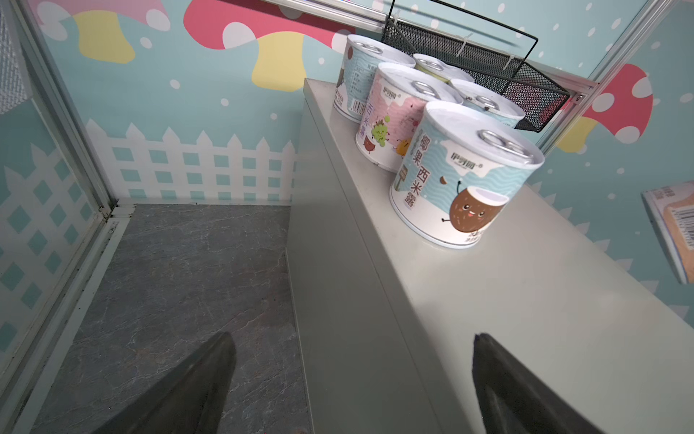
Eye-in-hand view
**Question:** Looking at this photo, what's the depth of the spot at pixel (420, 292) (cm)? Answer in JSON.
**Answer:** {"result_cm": 13}

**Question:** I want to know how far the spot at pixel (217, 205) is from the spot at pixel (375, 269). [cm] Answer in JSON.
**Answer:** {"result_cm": 55}

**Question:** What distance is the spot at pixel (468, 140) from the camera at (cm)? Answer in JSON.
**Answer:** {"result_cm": 13}

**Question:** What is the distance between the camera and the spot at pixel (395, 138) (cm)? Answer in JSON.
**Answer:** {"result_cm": 19}

